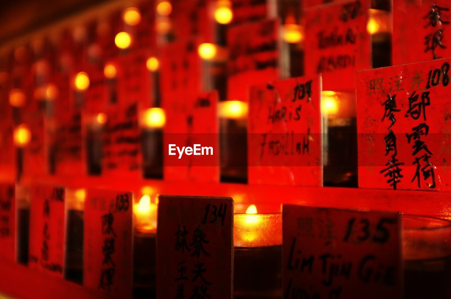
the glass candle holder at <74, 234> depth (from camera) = 632 mm
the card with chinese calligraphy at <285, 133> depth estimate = 536 mm
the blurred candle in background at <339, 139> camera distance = 537 mm
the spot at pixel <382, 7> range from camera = 560 mm
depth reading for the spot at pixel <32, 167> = 814 mm
